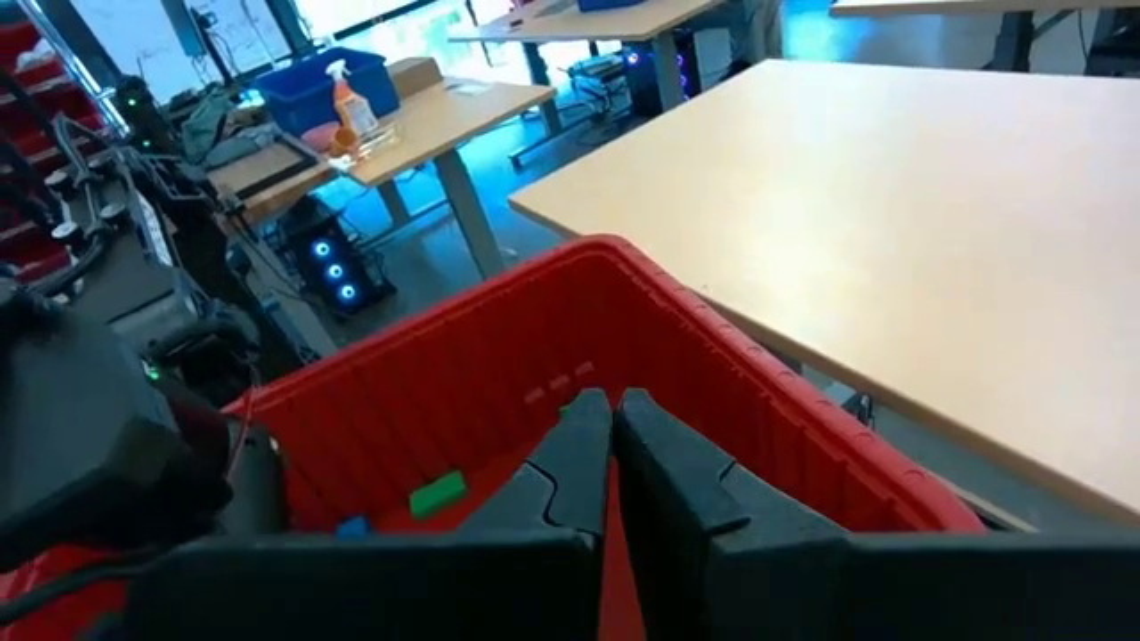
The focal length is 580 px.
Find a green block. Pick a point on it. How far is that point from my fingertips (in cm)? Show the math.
Where the fingertips would meet: pixel (623, 412), depth ≈ 10.9 cm
Green block: pixel (437, 495), depth ≈ 56.6 cm
Ahead = object depth - fingertip depth = 56.6 - 10.9 = 45.7 cm
Right of the fingertips ≈ -13.8 cm
Down from the fingertips ≈ 16.0 cm
Total distance = √(ahead² + right² + down²) = √(45.7² + (-13.8)² + 16.0²) = 50.3 cm
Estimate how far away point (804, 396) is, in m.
0.348
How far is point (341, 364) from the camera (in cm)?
49.9
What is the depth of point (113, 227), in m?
0.324
